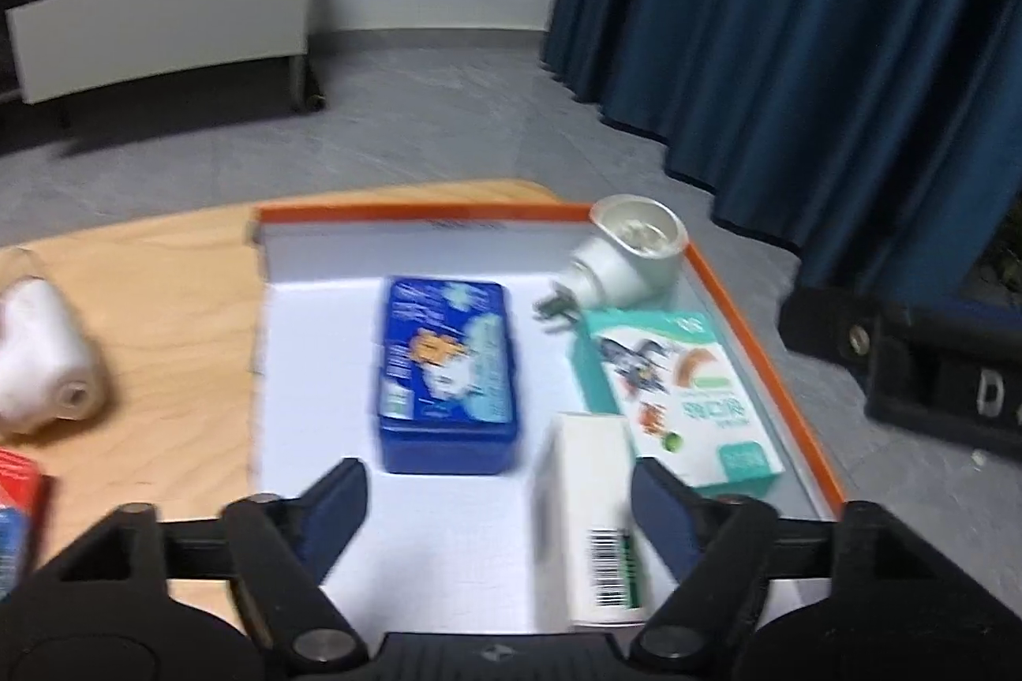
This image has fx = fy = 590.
- Tell me whether the white tray at pixel (439, 555) needs to go down or up in the image to reach the blue tin at pixel (448, 363).
1: down
2: up
- 2
- Is the measured width of the blue tin at pixel (448, 363) above 4.4 cm?
1: Yes
2: No
- 1
